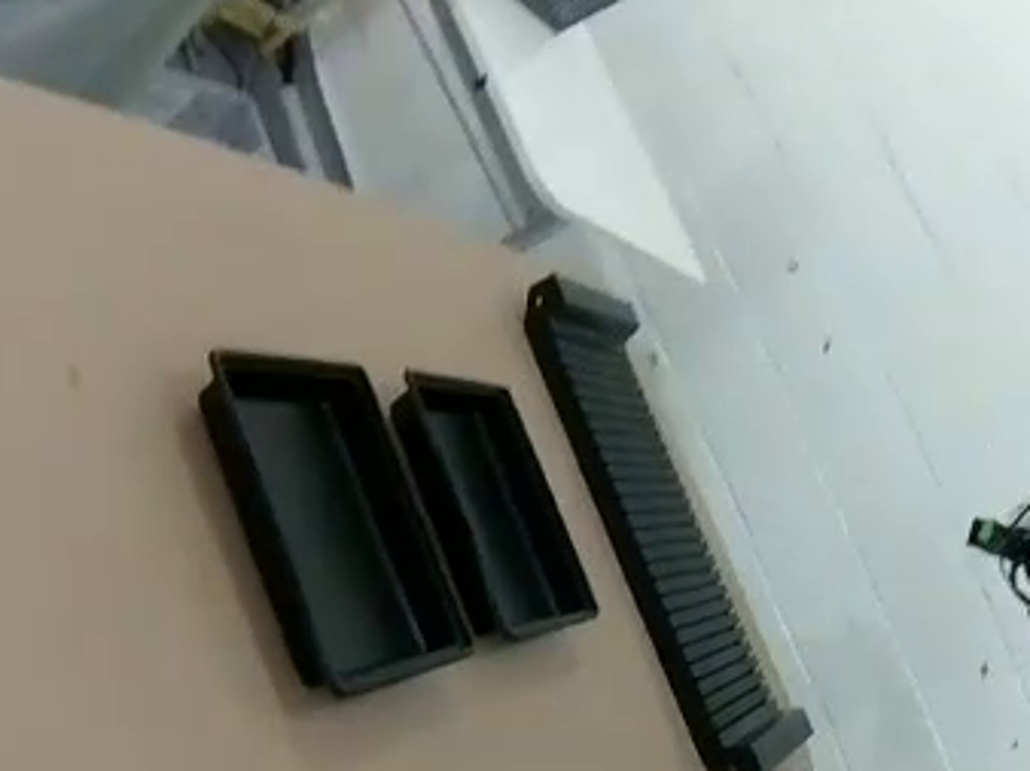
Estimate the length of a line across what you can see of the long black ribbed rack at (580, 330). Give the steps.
Physical size ≈ 46.9 cm
Edge pixels: (558, 278), (766, 769)
Size in the image = √((766 - 558)² + (769 - 278)²) = 533 px
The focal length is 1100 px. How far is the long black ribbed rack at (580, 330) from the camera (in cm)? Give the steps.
Distance = focal length × physical size / size in the image = 1100 × 46.9 / 533 = 96.8 cm
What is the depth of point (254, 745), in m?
0.49
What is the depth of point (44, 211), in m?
0.48
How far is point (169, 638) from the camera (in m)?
0.47
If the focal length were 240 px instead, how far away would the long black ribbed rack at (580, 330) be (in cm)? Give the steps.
Distance = focal length × physical size / size in the image = 240 × 46.9 / 533 = 21.1 cm
